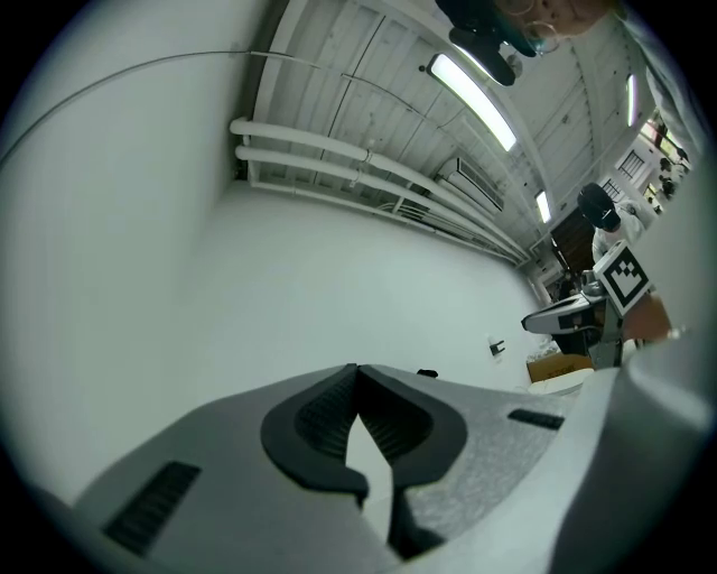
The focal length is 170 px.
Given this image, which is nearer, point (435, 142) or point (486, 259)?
point (435, 142)

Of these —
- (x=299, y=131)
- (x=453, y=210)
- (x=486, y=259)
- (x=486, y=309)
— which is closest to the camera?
(x=299, y=131)

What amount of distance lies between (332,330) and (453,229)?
7.856ft

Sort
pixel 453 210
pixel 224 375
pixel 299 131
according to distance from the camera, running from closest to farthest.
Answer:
pixel 224 375 < pixel 299 131 < pixel 453 210

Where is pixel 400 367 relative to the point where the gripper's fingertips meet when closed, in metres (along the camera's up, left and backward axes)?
(-0.418, -0.231, -0.759)

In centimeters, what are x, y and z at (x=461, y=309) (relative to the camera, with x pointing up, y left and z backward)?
(-25.9, -97.9, -144.7)

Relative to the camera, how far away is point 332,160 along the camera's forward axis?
1431mm

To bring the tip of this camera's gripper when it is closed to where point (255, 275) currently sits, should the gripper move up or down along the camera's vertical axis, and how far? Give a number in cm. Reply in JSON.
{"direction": "up", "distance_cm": 9.3}

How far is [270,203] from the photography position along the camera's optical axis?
1.183 metres

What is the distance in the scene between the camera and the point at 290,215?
1.195 metres

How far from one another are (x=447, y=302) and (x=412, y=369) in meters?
0.787

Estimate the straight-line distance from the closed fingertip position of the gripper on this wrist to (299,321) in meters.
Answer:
0.751

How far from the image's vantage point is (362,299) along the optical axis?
1028mm

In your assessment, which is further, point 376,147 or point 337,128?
point 376,147

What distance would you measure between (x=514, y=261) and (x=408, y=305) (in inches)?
198.15

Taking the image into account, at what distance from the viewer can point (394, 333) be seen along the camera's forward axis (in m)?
0.985

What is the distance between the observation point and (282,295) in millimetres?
827

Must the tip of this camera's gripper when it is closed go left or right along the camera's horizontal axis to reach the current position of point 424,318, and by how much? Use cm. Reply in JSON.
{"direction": "right", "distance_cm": 47.3}

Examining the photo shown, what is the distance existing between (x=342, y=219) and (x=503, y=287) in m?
3.030

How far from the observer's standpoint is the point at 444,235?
7.055 feet

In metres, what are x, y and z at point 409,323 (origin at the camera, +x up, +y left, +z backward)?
(-0.272, -0.345, -1.080)

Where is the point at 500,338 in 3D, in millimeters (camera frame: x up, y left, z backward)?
(-622, -1599, -1516)

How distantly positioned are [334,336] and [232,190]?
55.08 inches

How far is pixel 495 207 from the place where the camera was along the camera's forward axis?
2.053 m

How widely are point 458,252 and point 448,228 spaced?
39.4 centimetres

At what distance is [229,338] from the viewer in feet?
1.984

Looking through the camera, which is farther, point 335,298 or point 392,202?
point 392,202
